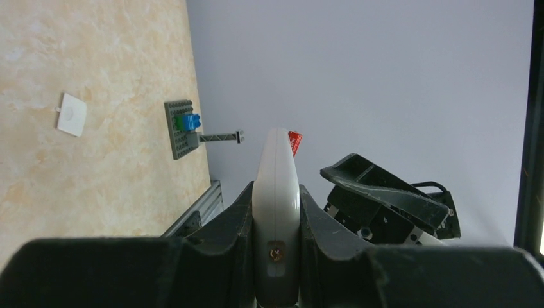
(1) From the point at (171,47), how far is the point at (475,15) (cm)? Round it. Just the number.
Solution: 80
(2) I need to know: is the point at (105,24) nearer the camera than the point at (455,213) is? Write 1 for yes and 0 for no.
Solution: 0
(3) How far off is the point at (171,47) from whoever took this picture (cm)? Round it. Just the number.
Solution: 65
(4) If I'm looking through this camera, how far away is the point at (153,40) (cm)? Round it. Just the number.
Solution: 57
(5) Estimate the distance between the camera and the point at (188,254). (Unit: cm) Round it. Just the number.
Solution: 4
